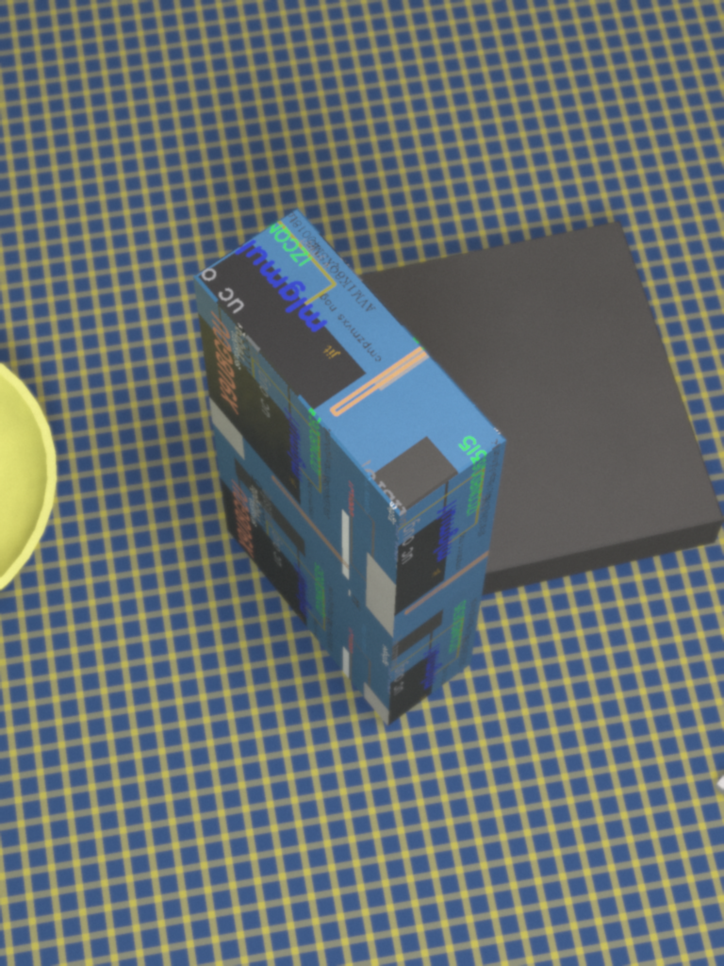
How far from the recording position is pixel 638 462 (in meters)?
0.702

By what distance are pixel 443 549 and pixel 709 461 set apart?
18.5 centimetres

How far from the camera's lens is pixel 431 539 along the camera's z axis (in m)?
0.559

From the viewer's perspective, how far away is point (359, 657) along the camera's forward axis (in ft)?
2.159

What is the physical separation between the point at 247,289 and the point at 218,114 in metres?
0.252

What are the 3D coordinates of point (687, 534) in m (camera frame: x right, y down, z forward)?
(0.112, 0.018, 0.698)

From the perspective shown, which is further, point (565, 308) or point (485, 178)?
point (485, 178)

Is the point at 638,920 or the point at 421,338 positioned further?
the point at 421,338

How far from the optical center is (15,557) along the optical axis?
0.684m

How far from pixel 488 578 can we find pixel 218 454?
104 mm

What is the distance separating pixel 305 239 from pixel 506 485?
0.545ft

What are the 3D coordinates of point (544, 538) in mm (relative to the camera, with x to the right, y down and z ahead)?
(62, 19, 689)

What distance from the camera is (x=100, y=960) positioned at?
65.0 centimetres

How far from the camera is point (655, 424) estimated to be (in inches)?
27.88

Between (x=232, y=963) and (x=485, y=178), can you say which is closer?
(x=232, y=963)

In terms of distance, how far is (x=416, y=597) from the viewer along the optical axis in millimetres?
591

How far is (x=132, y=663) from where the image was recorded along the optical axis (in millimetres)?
693

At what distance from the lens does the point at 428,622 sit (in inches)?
24.38

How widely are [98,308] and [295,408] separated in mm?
222

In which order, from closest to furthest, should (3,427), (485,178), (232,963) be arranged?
(232,963)
(3,427)
(485,178)

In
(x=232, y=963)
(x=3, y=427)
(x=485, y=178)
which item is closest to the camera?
(x=232, y=963)

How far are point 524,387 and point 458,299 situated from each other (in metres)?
0.042

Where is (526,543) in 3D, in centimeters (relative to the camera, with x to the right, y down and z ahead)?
(5.6, 2.1, 68.9)
